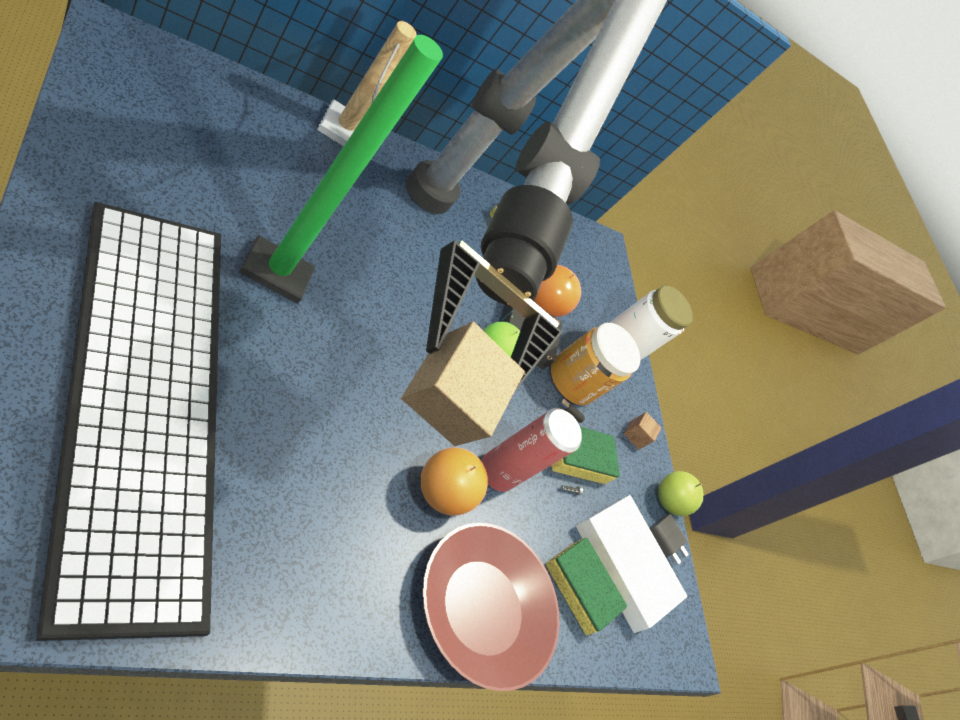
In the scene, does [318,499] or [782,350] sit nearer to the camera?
[318,499]

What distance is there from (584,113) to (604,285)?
0.56 meters

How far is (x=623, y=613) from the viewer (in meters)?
0.95

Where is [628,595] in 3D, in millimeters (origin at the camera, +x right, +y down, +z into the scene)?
(181, 287, 937)

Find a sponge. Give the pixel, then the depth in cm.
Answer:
(591,458), 100.5 cm

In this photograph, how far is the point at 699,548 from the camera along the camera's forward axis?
8.013ft

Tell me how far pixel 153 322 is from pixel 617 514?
1.958ft

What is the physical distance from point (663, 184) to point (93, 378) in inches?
124.09

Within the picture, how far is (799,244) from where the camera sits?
3.39 m

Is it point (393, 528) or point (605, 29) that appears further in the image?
point (393, 528)

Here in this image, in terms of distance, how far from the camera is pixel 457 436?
2.029 ft

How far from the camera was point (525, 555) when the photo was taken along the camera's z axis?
881mm

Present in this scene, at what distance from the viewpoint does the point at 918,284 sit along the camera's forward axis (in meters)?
3.43

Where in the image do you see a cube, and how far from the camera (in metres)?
[642, 430], 1.094 metres

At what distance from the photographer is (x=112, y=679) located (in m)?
1.37

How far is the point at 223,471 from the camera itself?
746 mm

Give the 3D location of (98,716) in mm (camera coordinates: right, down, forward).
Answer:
(-664, 620, 1335)

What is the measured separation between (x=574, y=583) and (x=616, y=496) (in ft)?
0.60

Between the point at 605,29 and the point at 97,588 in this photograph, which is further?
the point at 605,29
